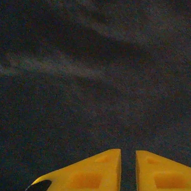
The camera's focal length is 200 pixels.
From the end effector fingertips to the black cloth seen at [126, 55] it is 3.4 in.
